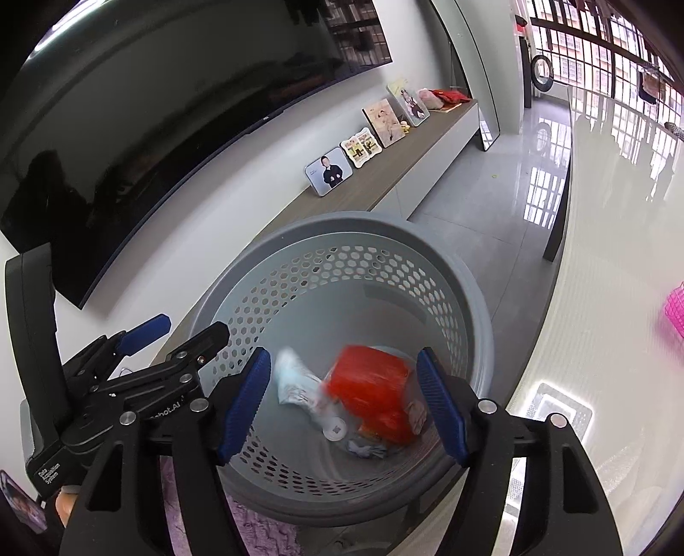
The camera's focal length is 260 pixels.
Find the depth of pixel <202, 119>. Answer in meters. 0.490 meters
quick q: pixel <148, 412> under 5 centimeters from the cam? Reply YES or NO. NO
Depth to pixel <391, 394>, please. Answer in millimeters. 312 millimeters
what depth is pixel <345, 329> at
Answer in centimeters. 36.2 centimeters
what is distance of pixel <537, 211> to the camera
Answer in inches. 40.6 inches
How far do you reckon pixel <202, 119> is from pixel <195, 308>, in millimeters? 570 millimeters
